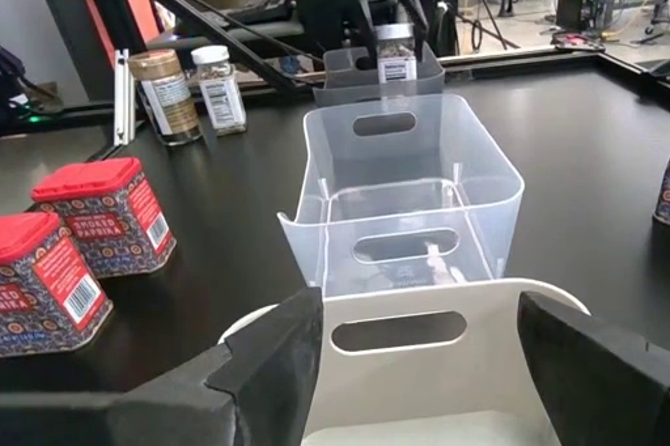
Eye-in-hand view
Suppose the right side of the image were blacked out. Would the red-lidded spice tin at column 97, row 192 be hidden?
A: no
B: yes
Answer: A
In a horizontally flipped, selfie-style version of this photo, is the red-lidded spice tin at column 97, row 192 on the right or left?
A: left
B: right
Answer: B
